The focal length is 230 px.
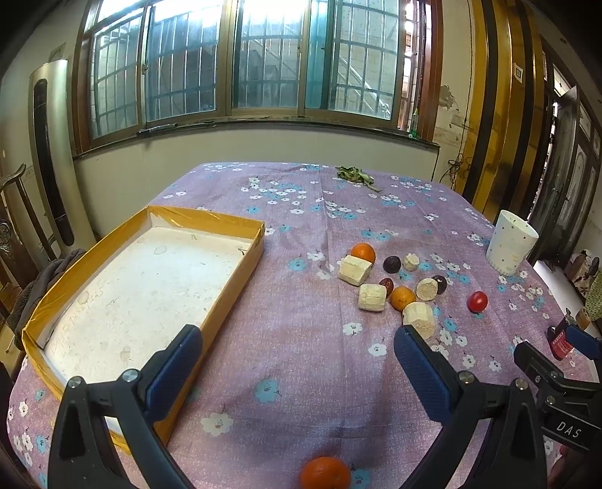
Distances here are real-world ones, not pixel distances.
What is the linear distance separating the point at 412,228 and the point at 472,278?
5.99 inches

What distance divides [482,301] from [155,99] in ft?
6.490

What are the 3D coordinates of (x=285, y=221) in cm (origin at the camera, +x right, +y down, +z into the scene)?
(-2.1, -6.5, 40.2)

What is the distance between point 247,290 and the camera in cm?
26.9

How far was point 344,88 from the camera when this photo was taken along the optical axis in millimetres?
1150

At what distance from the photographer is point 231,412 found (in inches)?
6.03

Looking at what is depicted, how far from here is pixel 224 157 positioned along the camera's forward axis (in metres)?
1.251

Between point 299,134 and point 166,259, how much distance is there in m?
1.157

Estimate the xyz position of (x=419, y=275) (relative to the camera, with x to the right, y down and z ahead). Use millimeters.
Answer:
(178, 23, 303)

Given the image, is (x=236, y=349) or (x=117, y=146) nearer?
(x=236, y=349)

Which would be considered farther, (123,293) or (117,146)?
(117,146)

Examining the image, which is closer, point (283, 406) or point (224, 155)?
point (283, 406)

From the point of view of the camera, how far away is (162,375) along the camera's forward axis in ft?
0.218

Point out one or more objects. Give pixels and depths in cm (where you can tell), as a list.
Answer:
- white mug [510,246]
- yellow-rimmed tray [226,297]: 21.8 cm
- red tomato [477,301]: 23.7 cm

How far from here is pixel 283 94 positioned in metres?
1.170

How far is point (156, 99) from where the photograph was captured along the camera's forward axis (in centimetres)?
114.3

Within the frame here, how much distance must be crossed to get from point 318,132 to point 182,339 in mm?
1338

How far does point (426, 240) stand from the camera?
382mm
